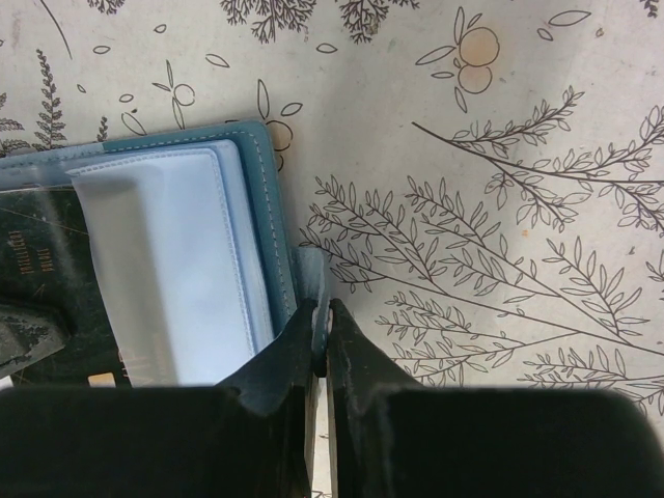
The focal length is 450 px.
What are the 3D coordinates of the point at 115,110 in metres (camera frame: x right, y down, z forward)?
(-0.069, -0.044, 0.142)

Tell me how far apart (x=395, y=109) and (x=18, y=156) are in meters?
0.123

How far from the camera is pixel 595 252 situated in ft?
0.429

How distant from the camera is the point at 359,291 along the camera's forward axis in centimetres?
14.8

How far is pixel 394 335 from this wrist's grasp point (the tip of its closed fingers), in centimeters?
2.6

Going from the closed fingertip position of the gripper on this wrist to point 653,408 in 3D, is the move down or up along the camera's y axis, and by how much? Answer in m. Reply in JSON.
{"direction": "down", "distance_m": 0.031}

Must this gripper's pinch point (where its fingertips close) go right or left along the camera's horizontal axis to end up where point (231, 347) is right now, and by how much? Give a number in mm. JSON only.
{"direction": "left", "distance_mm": 31}

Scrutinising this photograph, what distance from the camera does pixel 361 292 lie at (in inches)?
5.83

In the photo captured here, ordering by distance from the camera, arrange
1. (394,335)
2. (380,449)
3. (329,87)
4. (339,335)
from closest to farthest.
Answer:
1. (380,449)
2. (339,335)
3. (329,87)
4. (394,335)

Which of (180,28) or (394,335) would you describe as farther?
(394,335)

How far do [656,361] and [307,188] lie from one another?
0.120 m

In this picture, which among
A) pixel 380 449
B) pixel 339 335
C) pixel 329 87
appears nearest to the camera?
pixel 380 449

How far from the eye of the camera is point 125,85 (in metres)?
0.139

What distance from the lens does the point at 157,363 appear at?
0.162m

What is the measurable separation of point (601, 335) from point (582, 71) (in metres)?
0.078

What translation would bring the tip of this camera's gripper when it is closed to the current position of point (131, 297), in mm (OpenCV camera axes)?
(-66, -3, 3)

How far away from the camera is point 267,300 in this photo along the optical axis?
14.6 centimetres

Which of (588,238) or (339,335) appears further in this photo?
(588,238)

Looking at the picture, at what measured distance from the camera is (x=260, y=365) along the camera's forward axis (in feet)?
0.293

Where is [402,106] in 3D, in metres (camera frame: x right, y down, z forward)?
(0.020, -0.040, 0.127)

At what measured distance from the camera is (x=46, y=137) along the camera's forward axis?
0.150m

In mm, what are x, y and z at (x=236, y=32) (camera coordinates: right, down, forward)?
(-28, -62, 128)

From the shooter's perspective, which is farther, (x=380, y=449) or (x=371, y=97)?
(x=371, y=97)

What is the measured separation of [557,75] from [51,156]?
0.505 ft

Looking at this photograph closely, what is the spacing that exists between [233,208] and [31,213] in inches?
2.65

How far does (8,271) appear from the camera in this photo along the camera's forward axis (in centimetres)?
14.6

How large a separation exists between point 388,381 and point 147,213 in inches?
3.91
